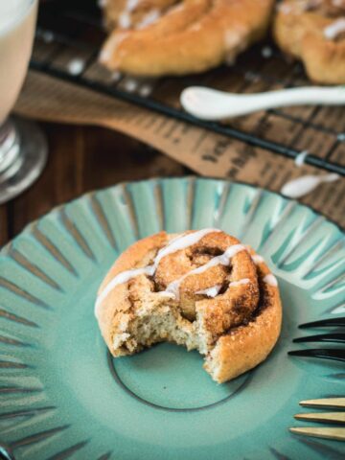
[request] What is the real-world size of the cinnamon roll at <193, 300> at its longest?
[reply] approx. 8.0 centimeters
[request] Guess how far the cinnamon roll at <193, 300> is from the lens.
[reply] approx. 44.0 centimeters
